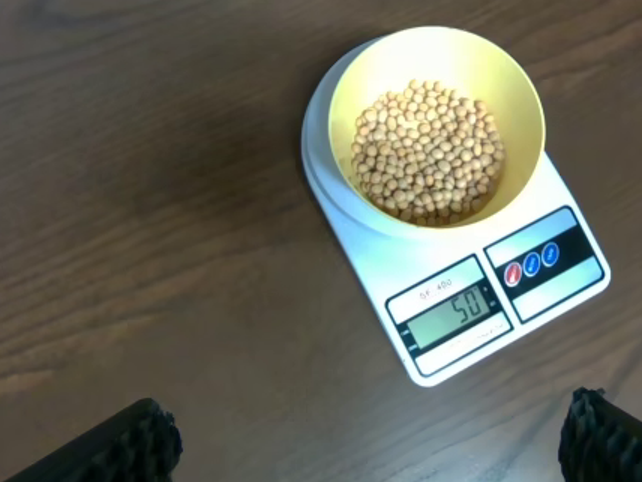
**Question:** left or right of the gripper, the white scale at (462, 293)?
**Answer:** Right.

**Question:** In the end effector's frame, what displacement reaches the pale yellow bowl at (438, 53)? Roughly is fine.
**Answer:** 40 mm to the right / 52 mm up / 242 mm forward.

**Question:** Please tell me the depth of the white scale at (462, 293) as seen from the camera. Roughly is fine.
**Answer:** 313 mm.

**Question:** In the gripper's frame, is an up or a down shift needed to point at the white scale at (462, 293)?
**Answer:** Down.

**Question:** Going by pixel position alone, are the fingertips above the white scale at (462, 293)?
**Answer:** No.

